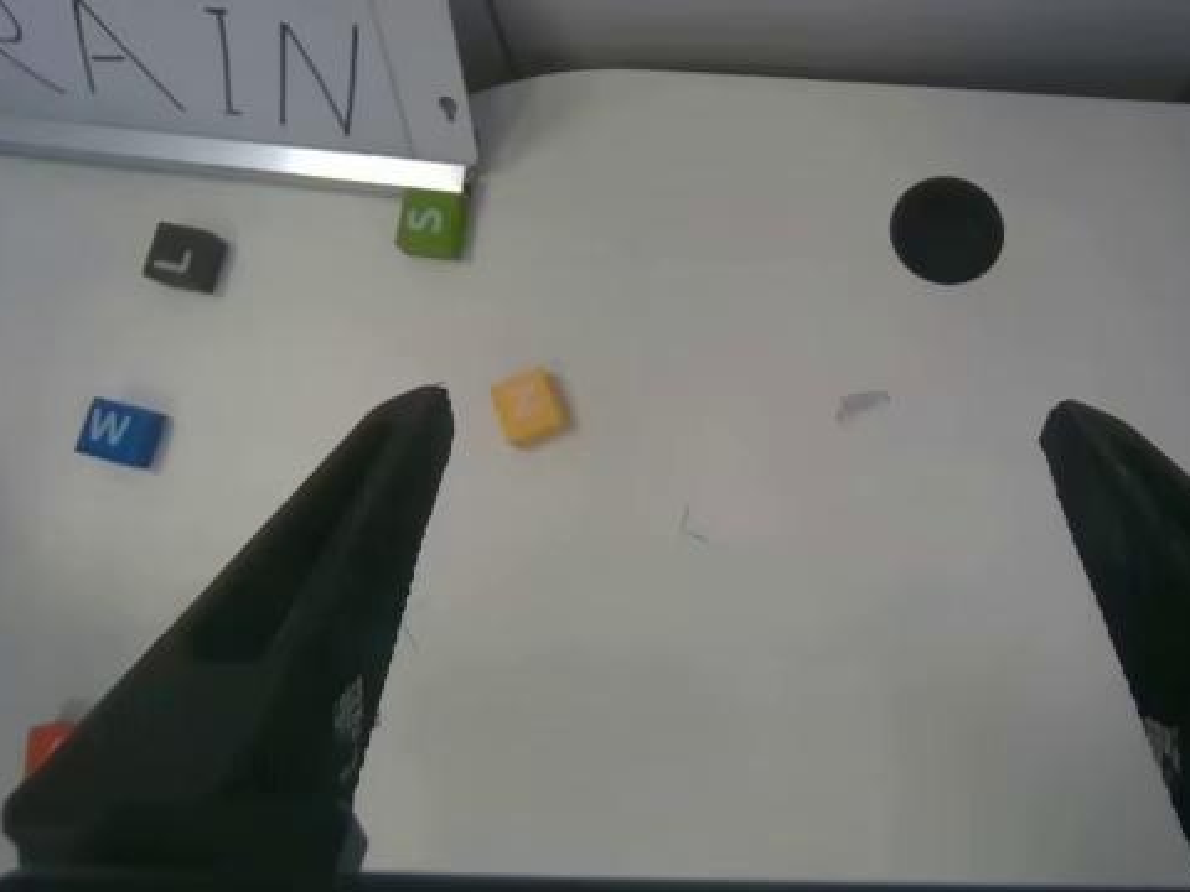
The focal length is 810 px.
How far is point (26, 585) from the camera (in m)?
0.401
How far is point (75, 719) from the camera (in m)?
0.390
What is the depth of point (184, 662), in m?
0.083
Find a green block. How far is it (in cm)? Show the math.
Position in the image: (432, 221)
Endpoints: (428, 257), (435, 193)
Apparent size = √((435 − 428)² + (257 − 193)²) = 64 px
True size ≈ 3.3 cm
Distance = focal length × true size ÷ apparent size = 810 × 3.3 ÷ 64 = 41.8 cm
